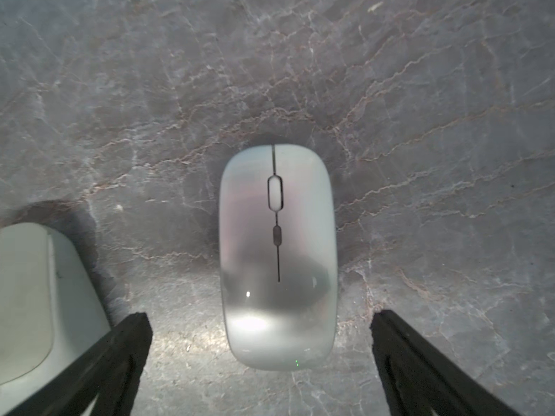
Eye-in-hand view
(1) side-to-side offset of the silver mouse at (277, 255) from fingertips
Solution: right: 0.7 centimetres
(2) find the forward offset of the silver mouse at (277, 255) from the fingertips along the tool axis
Solution: about 2.7 centimetres
